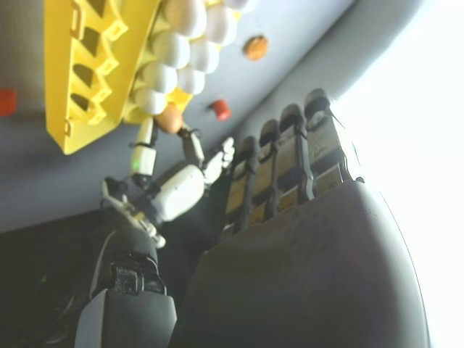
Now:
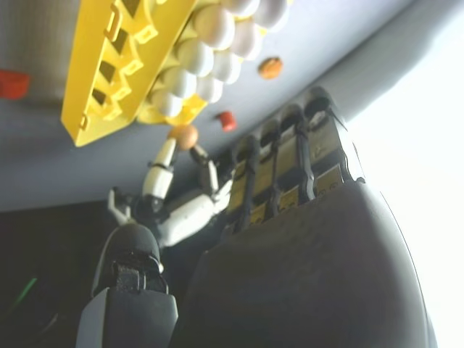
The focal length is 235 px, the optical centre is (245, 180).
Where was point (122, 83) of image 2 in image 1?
[101, 85]
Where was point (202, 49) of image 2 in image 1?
[176, 40]
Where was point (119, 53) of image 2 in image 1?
[94, 54]
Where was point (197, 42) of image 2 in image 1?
[170, 33]
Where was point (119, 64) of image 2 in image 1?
[95, 64]
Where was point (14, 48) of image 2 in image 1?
out of view
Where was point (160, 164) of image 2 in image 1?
moved
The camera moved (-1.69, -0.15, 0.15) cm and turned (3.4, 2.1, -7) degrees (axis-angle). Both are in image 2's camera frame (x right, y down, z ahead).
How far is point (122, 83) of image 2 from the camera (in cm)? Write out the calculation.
Match in image 1: (101, 85)
Lens distortion: small
Corrected for the turn = (101, 85) rotated by (-3.4, -2.1, 7) degrees = (105, 82)
Parallax in x = 105 - 122 = -17 px
Pixels from centre = 105 - 245 = -140 px
Depth = (focal length * move right - pixels from centre * move ahead) / parallax = (235 * (-1.69) - (-140) * 0.15) / (-17) = (-397.15 - (-21)) / (-17) = -376.15 / (-17) = 22.1 cm
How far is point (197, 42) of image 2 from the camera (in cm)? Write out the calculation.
Match in image 1: (170, 33)
Lens distortion: small
Corrected for the turn = (170, 33) rotated by (-3.4, -2.1, 7) degrees = (181, 42)
Parallax in x = 181 - 197 = -16 px
Pixels from centre = 181 - 245 = -64 px
Depth = (focal length * move right - pixels from centre * move ahead) / parallax = (235 * (-1.69) - (-64) * 0.15) / (-16) = (-397.15 - (-9.6)) / (-16) = -387.55 / (-16) = 24.2 cm
